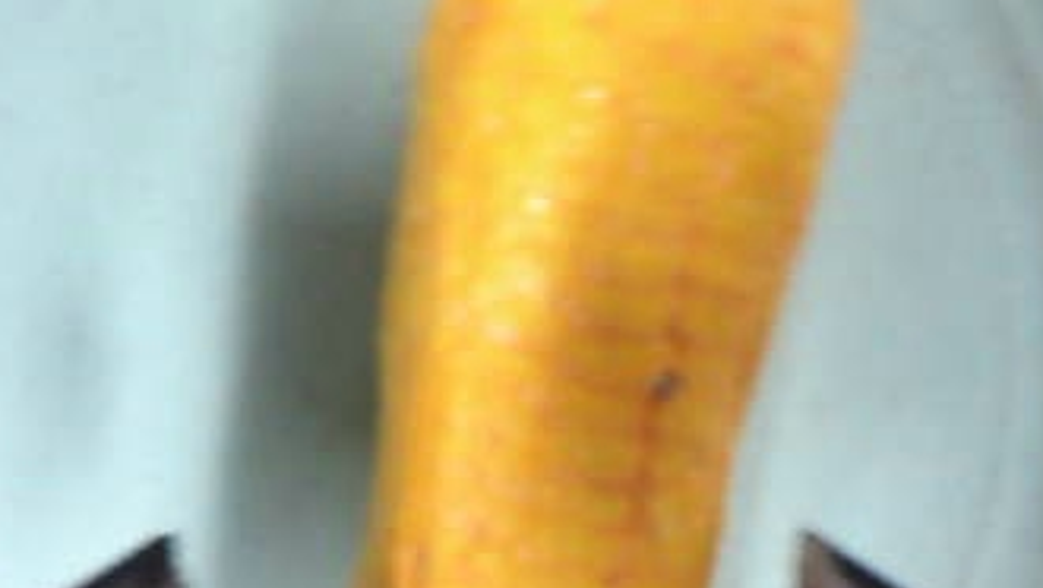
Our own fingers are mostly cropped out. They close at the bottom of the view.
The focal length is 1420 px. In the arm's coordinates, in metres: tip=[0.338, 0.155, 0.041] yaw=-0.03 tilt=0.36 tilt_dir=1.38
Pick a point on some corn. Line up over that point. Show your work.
Corn: at (633, 64)
Where the gripper would land: (491, 571)
Offset right in the image ≈ 0.011 m
Offset up in the image ≈ 0.046 m
Image right, in the arm's axes = (cos(yaw), sin(yaw)) = (cos(-0.03), sin(-0.03)) = (1.000, -0.030)
Image up, in the arm's axes = (-sin(yaw), cos(yaw)) = (0.030, 1.000)
Move = offset right × image right + offset up × image up = 0.011 × (1.000, -0.030) + 0.046 × (0.030, 1.000) = (0.012, 0.046) m
Goal = tip + move = (0.338, 0.155) + (0.012, 0.046) = (0.350, 0.201) m
Distance to move = √(0.012² + 0.046²) = 0.048 m
Lined up before moving (within 0.02 m)? 0.048 ≥ 0.02, so no
